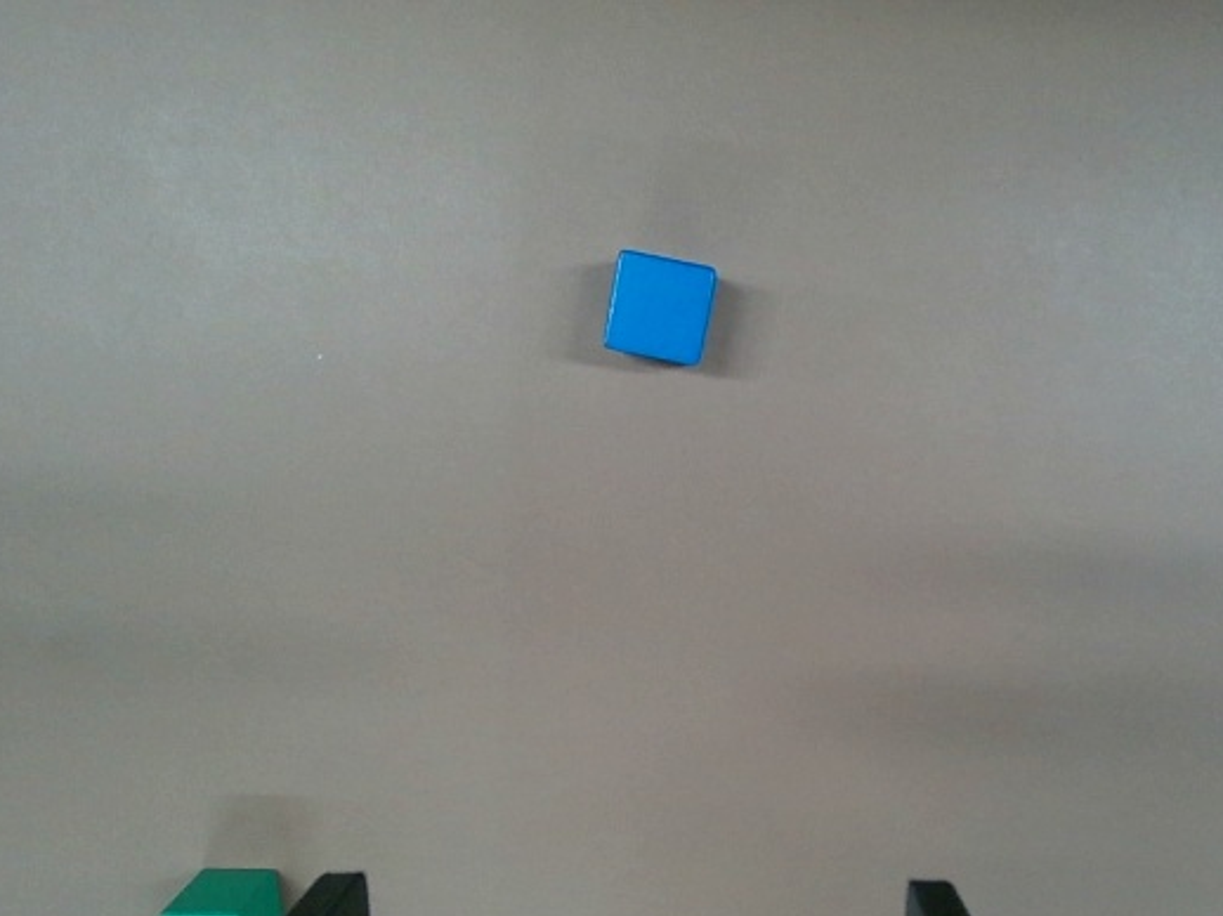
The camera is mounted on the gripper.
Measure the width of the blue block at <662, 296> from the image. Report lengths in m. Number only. 0.049
